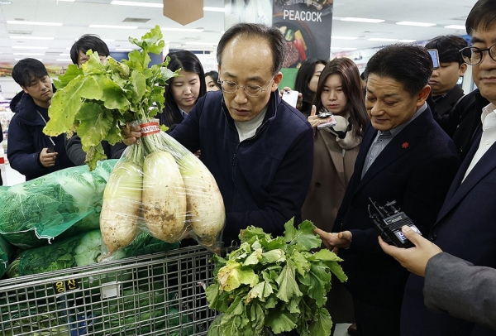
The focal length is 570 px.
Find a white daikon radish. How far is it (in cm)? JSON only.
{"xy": [202, 200], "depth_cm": 148.4}
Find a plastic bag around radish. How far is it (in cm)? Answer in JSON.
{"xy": [161, 195], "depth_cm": 143.2}
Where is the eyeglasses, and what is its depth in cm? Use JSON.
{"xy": [246, 88], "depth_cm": 168.1}
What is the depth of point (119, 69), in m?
1.445
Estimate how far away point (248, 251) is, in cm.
144.2
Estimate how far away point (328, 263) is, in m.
1.501
